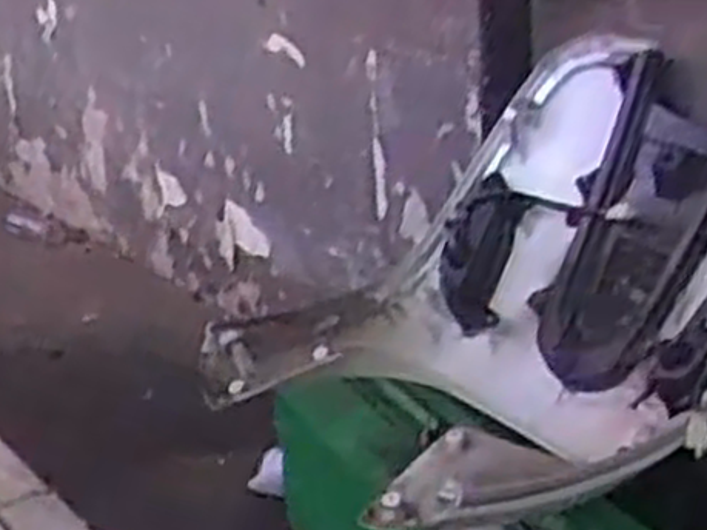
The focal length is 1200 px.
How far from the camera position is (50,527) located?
64.82 inches

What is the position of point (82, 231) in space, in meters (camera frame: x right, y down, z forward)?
(-0.659, -0.083, 2.884)

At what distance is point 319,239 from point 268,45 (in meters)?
0.322

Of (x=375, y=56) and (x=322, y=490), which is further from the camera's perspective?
(x=375, y=56)

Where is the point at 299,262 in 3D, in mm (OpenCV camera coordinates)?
(-92, -4, 2054)

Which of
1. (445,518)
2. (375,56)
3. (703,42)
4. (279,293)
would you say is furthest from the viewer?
(279,293)

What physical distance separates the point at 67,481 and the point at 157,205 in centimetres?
79.1

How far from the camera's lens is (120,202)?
2445mm

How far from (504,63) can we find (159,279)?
1217 mm

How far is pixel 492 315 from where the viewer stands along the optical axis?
4.498ft

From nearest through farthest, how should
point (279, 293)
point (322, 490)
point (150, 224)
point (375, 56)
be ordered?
point (322, 490) → point (375, 56) → point (279, 293) → point (150, 224)

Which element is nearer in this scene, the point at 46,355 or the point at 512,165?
the point at 512,165

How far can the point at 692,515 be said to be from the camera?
131.2cm

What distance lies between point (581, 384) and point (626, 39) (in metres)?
0.375

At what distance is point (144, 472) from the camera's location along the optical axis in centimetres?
176.6

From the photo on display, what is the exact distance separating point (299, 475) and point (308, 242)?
56.6 centimetres

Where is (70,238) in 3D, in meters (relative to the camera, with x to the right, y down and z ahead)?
(-0.692, -0.068, 2.893)

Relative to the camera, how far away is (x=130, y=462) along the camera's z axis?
178.2 centimetres

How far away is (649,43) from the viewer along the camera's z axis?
4.393 feet

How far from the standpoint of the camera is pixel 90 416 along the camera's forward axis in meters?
1.880

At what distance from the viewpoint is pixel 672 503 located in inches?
51.96

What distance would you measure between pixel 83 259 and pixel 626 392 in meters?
1.855

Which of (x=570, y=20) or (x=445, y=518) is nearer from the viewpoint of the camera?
(x=445, y=518)
